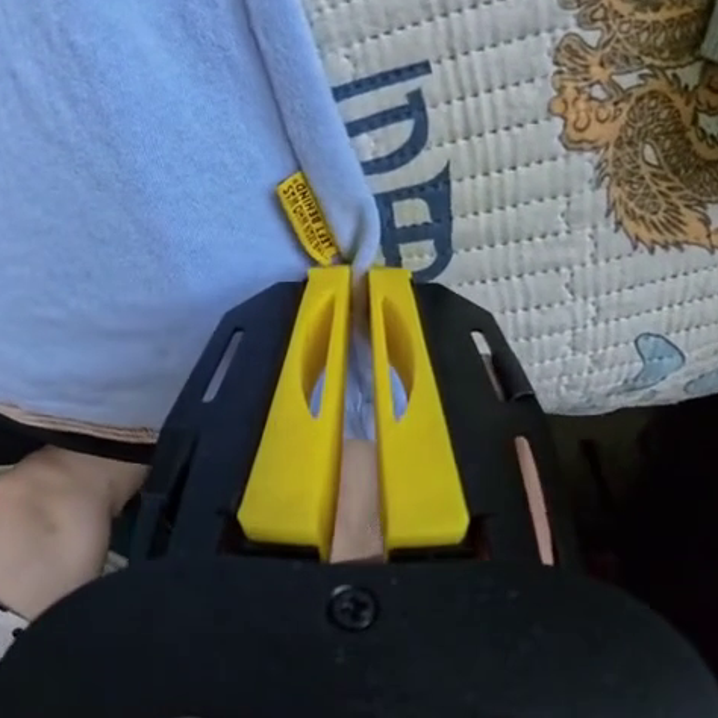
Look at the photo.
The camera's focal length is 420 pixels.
how much further back is pixel (599, 341) compared to pixel (641, 165)
Answer in centimeters.
roughly 5.9 centimeters
I need to know which is nearer the camera, pixel (87, 114) or pixel (118, 202).
pixel (87, 114)
Compute the depth of pixel (679, 203) in camera coordinates. Answer in centimeters.
roughly 15.0 centimeters
Depth to pixel (632, 143), please. Answer in centimeters.
roughly 13.9 centimeters
What's the range from the camera to pixel (597, 203)? Answer in centimeters.
roughly 15.9 centimeters
So how far is pixel (87, 114) from pixel (118, 202)? Answer in centimeters.
roughly 4.6 centimeters
